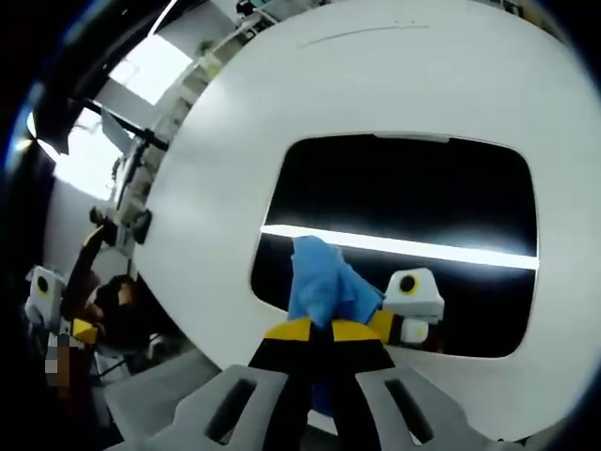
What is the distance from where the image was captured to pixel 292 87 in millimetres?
241

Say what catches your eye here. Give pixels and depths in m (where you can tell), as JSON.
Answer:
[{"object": "blue cleaning cloth", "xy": [322, 277], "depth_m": 0.107}, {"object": "mirror", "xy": [413, 198]}, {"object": "white round table", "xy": [216, 169], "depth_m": 0.264}]

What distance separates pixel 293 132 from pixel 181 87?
486.6 cm

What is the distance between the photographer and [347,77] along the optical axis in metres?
0.195

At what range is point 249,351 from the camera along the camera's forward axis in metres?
0.156

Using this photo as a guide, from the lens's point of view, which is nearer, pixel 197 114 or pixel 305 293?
pixel 305 293

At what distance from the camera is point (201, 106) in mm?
467

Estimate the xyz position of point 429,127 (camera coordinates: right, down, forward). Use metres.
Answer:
(0.102, -0.089, 0.133)

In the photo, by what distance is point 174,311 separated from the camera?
235 mm

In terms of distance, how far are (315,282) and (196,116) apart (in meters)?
0.614

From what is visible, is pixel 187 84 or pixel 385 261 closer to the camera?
pixel 385 261

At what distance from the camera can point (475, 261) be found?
93 millimetres

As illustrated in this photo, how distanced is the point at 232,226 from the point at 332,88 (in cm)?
20.6

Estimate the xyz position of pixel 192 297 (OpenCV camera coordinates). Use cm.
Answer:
(-15.8, 9.0, 21.6)

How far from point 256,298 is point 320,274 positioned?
84 millimetres

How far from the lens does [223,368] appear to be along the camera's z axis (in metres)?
0.165

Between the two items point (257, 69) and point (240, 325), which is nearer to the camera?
point (240, 325)

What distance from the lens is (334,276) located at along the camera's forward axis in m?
0.107
